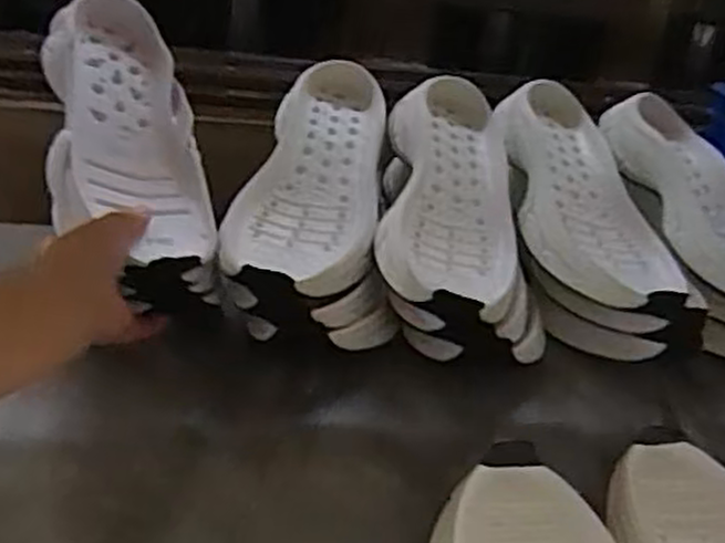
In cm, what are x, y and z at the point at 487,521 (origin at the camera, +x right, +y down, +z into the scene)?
(6.9, 13.7, 45.7)

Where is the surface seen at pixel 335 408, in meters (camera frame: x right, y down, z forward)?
(-0.018, 0.095, 0.585)

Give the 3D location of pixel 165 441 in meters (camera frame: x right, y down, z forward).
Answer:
(-0.125, 0.108, 0.538)

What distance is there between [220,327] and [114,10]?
0.284 m

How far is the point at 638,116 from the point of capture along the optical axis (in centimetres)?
80.1

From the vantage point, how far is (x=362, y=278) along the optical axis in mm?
636

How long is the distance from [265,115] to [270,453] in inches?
45.88

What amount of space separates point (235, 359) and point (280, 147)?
7.59 inches

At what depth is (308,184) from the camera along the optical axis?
0.688m

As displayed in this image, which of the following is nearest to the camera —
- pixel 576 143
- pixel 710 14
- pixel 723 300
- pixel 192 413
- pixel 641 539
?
pixel 641 539

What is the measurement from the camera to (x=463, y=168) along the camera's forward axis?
28.66 inches

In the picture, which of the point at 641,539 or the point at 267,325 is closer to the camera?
the point at 641,539

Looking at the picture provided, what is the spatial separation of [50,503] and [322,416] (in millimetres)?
179

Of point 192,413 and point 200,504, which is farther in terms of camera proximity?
point 192,413

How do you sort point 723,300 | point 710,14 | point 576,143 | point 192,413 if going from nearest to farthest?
point 192,413 → point 723,300 → point 576,143 → point 710,14

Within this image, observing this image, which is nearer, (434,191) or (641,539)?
(641,539)

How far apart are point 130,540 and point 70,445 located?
0.298 ft

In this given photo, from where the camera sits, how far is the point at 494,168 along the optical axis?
2.422 ft

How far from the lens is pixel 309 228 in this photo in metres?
0.654

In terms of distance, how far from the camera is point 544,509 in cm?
47.1

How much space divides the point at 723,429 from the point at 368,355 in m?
0.286

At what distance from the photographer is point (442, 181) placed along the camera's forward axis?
0.709m

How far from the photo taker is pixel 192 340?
61.7 cm
